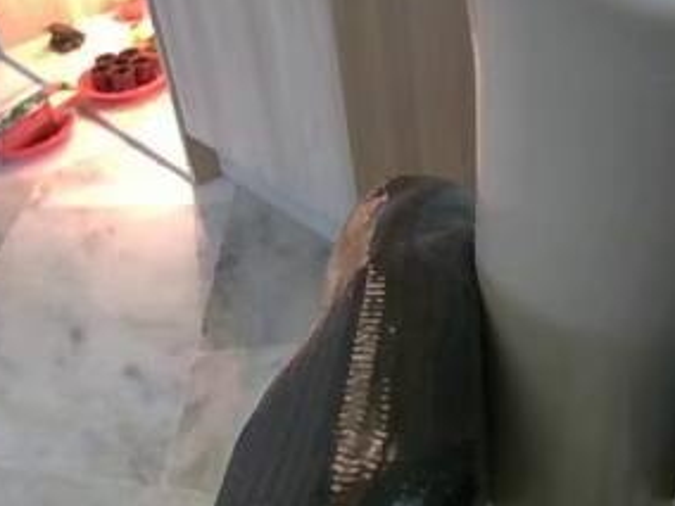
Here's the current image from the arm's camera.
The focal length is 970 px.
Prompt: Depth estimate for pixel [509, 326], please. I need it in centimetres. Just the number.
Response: 7.4

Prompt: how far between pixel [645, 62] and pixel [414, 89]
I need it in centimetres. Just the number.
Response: 107.8

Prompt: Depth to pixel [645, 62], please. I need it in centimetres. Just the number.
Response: 5.7

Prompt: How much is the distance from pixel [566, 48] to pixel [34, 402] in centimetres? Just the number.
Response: 118.9

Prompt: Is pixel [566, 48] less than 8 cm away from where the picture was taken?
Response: yep

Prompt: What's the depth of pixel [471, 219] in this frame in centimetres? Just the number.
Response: 7.8

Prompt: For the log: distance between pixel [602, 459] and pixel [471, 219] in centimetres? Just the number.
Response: 2.3

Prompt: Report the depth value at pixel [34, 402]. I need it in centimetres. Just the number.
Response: 118.2

